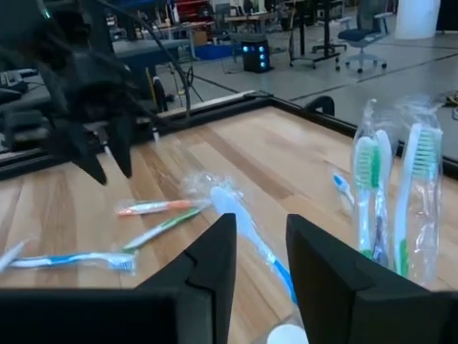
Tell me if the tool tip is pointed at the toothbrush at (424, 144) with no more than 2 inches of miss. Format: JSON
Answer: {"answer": false}
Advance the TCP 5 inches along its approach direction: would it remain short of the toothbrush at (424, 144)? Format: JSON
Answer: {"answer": false}
